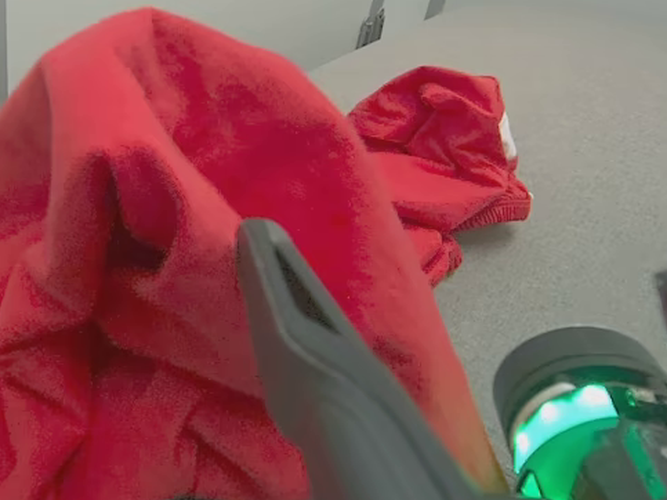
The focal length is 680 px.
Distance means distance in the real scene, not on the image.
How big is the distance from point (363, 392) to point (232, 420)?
6.2 centimetres

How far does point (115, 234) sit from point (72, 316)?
0.017 metres

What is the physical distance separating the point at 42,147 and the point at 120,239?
0.028 meters

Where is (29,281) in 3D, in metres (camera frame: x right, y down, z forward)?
(-0.055, 0.006, 0.116)

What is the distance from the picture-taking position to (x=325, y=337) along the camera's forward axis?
0.085 metres

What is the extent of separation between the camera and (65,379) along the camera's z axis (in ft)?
0.398

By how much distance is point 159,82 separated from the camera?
130 mm

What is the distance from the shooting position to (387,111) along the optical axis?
54.1cm

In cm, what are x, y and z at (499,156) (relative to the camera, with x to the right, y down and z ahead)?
(11.0, -6.6, 51.5)

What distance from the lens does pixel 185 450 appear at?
131 mm

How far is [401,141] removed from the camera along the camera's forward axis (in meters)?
0.546

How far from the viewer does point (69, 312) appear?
0.118 meters

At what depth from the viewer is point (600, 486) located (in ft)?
0.548

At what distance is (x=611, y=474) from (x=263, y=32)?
44.83 inches

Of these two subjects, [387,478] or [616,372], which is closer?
[387,478]

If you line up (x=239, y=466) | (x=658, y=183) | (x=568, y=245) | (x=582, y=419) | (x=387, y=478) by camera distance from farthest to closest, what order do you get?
1. (x=658, y=183)
2. (x=568, y=245)
3. (x=582, y=419)
4. (x=239, y=466)
5. (x=387, y=478)

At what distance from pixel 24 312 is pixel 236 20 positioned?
42.03 inches

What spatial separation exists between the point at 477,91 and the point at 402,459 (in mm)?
469

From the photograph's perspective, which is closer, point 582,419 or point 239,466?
point 239,466

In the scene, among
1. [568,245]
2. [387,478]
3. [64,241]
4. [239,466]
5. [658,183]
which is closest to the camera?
[387,478]

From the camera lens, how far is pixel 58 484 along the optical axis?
0.125 metres

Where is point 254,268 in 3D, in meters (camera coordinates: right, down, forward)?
(-0.011, 0.003, 0.095)

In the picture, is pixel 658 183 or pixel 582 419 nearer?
pixel 582 419
